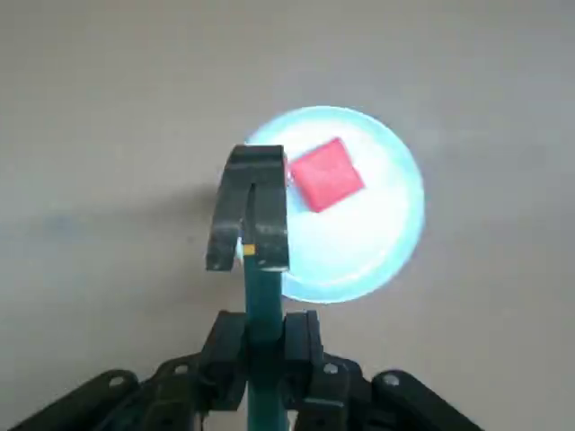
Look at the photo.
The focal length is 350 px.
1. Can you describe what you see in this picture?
I see my black gripper holding a hammer with a dark head and teal handle, above a pale blue plate with a red block on it.
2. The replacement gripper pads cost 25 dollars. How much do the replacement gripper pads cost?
25 dollars.
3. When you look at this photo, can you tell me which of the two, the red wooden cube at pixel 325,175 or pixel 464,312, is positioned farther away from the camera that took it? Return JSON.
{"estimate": "pixel 464,312"}
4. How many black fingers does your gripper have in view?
There are two gripper fingers in view.
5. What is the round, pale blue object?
It looks like a plate.
